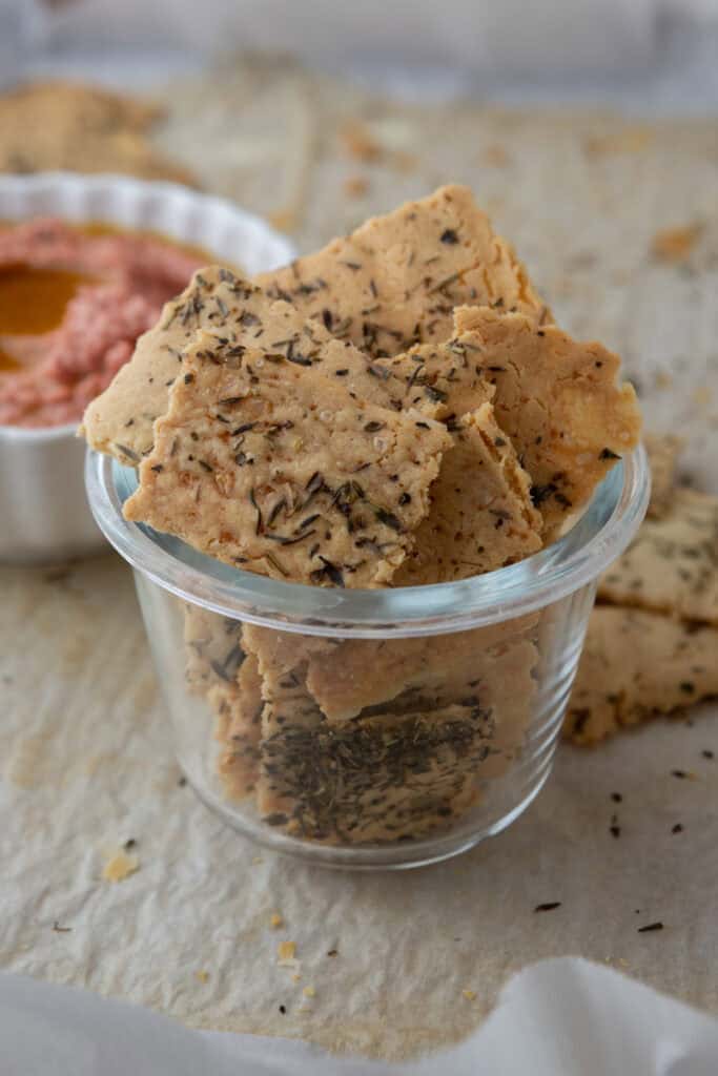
How far away from the viewer does the stack of crackers at (368, 493) sit?
A: 201.1 cm
B: 60.4 cm
C: 110.2 cm
D: 33.1 cm
-> D
Measure the width of the stack of crackers at (368, 493) from the image.
A: 5.5 cm
B: 8.3 cm
-> B
Straight-line distance, the stack of crackers at (368, 493) to the glass jar at (370, 684)?
A: 3.4 cm
B: 1.1 cm
C: 1.9 cm
-> A
